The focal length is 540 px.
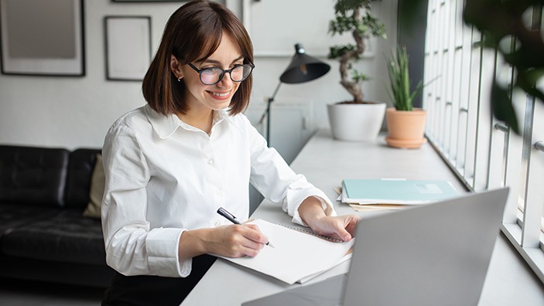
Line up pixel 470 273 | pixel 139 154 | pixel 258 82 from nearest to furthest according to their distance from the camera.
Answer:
pixel 470 273, pixel 139 154, pixel 258 82

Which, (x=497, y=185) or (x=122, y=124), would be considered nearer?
(x=122, y=124)

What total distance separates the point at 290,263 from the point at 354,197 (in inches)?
22.0

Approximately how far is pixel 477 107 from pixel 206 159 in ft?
3.47

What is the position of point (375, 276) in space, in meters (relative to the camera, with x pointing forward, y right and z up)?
(0.70, 0.13, -0.16)

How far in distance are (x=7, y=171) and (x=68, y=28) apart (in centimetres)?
109

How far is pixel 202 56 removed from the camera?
4.42 ft

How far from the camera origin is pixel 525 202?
1.28m

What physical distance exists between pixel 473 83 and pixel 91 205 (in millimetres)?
2446

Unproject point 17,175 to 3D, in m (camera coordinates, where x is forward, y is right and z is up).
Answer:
(3.73, -1.77, -0.15)

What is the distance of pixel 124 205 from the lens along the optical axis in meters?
1.26

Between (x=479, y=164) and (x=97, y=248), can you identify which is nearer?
(x=479, y=164)

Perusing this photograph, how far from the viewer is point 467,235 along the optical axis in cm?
76

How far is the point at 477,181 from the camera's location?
69.9 inches

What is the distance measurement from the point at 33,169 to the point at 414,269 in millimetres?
3512

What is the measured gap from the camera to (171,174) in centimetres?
134

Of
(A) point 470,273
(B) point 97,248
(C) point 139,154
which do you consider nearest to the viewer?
(A) point 470,273

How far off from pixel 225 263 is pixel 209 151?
400mm

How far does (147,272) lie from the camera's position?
1.25 m

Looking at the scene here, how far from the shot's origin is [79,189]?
11.9 ft

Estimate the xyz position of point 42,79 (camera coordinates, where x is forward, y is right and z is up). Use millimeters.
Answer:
(3877, -1655, 528)

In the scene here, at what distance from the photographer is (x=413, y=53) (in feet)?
10.3
